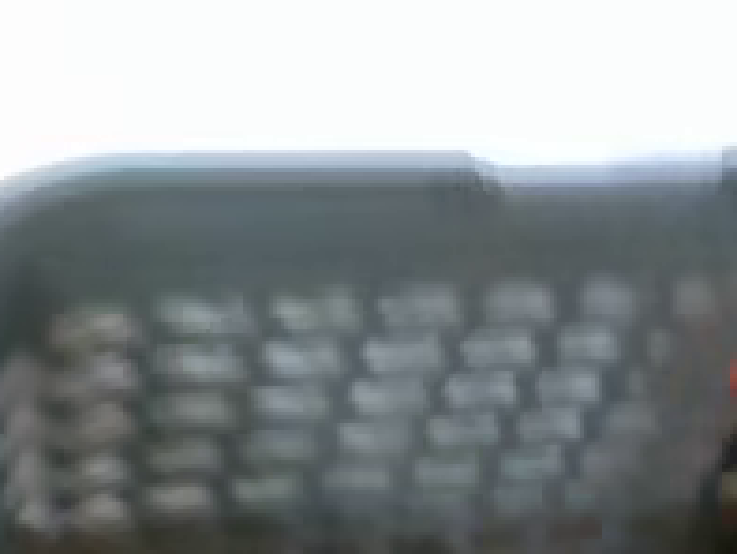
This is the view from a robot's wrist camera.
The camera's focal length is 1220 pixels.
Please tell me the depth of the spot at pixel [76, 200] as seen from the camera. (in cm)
About 34.3 centimeters

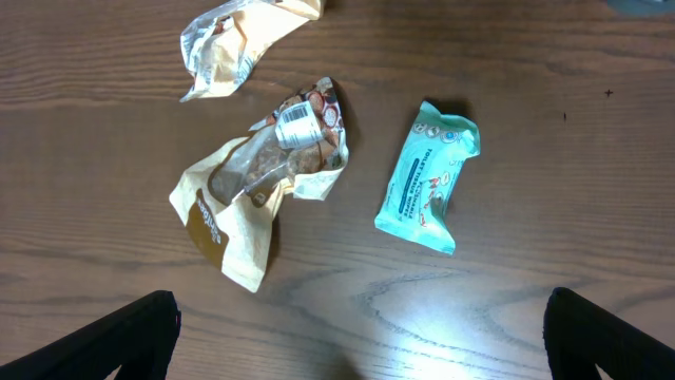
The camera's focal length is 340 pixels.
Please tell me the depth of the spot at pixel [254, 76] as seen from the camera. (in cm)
About 36.7 centimeters

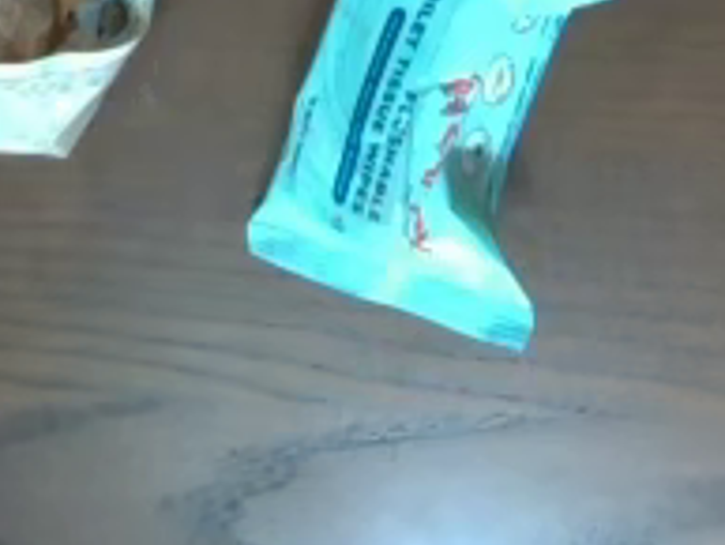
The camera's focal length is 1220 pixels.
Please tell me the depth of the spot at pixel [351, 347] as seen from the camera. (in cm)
About 34.6 centimeters

